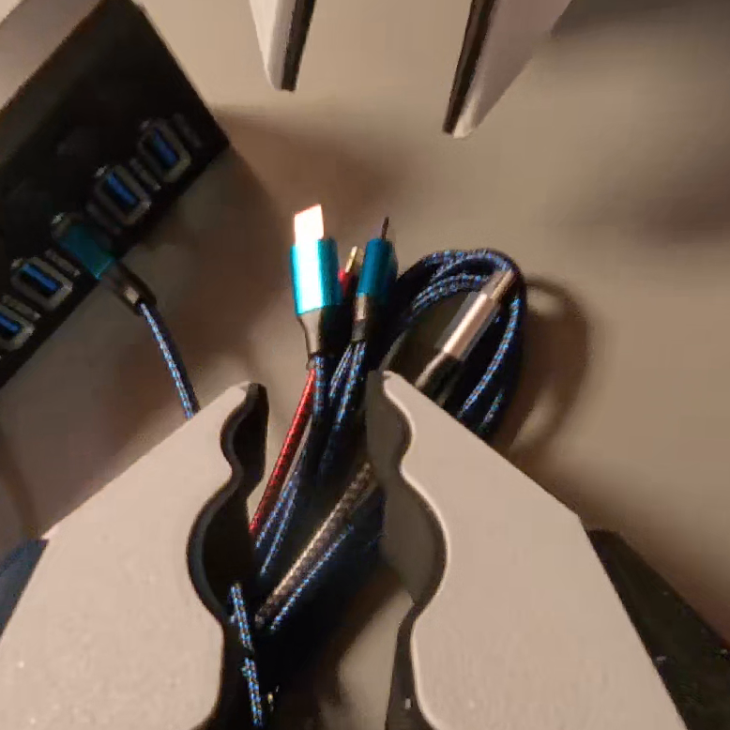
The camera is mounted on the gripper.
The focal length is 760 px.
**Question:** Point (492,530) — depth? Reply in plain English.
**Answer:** It's roughly 9.5 cm from the lens.

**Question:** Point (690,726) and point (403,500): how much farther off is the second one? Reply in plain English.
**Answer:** 3.5 cm.

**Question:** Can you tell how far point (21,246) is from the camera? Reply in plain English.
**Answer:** That's 16.4 cm.

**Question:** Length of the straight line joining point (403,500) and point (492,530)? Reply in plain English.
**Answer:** 1.5 cm or so.

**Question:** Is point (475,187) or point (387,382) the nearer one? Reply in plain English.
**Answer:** Point (387,382) is closest.

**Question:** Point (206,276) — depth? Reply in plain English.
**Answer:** I'd estimate 18.4 cm.

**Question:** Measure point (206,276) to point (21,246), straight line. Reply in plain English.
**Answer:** Looks like 4.2 cm.

